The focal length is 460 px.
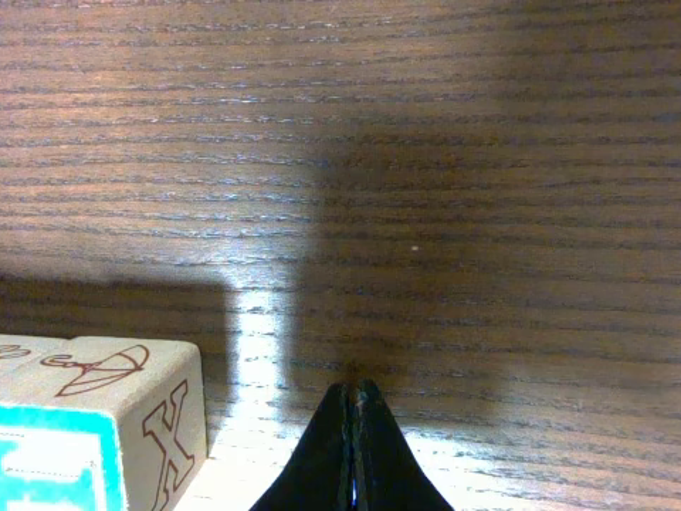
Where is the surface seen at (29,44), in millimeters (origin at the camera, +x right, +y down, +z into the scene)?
(-63, -43, 93)

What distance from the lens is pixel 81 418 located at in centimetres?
7.2

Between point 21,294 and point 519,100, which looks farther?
point 21,294

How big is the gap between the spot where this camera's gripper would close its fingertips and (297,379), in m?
0.013

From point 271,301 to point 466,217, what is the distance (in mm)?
42

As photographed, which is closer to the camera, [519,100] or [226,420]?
[519,100]

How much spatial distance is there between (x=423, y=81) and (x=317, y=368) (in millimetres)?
60

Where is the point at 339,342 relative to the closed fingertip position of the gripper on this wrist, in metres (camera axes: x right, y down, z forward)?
(-0.001, -0.016, 0.000)

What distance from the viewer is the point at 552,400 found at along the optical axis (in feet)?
0.298

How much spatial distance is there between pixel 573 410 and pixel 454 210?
47 mm

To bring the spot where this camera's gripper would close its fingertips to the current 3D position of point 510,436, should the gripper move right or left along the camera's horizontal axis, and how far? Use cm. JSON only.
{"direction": "right", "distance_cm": 3.4}

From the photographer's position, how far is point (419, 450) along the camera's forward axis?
97 millimetres

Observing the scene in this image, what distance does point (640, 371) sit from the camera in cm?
8.7

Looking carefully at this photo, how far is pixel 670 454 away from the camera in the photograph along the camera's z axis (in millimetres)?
89

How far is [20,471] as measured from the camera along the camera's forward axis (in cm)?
7.5

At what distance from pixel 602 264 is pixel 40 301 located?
0.118m

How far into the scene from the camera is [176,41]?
8.9 centimetres

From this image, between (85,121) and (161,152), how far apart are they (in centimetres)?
1.8

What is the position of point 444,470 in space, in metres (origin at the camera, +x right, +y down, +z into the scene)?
(0.022, 0.046, 0.097)

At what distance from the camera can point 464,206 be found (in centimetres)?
8.7

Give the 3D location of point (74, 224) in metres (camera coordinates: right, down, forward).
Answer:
(-0.057, -0.007, 0.099)

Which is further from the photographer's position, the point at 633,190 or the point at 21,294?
the point at 21,294

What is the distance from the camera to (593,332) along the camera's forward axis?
87 millimetres
